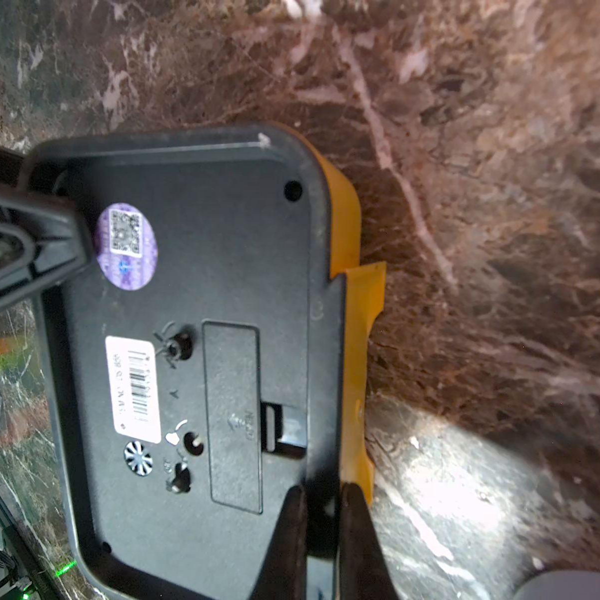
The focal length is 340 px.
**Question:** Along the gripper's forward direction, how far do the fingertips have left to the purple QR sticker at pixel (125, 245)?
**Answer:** That'd be 4.3 cm.

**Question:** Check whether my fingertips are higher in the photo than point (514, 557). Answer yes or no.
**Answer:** Yes.

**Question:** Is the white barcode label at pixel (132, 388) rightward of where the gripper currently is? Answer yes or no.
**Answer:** No.

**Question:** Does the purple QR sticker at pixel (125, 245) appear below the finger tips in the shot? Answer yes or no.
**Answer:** No.

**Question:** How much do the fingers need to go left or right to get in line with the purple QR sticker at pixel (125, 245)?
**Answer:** For the purple QR sticker at pixel (125, 245): 6.4 cm to the left.

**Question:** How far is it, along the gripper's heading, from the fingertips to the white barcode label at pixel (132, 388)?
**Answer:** 3.0 cm.

